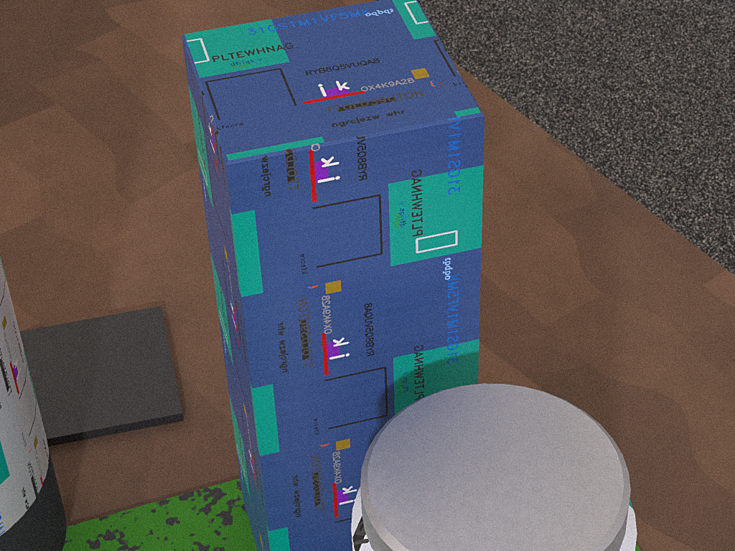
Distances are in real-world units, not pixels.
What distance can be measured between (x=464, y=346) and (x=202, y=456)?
0.177 m

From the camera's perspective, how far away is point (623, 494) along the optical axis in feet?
1.350

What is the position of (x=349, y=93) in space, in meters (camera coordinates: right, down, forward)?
(-0.005, -0.051, 0.422)

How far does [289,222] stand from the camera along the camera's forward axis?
1.375ft

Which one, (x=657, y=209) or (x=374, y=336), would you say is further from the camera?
(x=657, y=209)

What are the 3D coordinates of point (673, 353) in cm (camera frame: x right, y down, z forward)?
(13.0, 3.3, 64.5)

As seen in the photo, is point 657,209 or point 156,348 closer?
point 156,348

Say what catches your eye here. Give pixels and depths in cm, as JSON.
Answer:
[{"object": "tile", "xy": [103, 375], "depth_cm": 63.9}]

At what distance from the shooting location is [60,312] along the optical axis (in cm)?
67.6

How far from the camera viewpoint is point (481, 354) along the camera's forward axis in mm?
648

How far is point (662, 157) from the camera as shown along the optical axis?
6.574ft

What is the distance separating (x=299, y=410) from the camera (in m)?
0.468

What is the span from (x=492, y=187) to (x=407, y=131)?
0.328 metres

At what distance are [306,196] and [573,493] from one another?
109 millimetres

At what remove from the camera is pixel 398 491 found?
415mm

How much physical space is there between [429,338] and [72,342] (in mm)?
241

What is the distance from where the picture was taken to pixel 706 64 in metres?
2.163
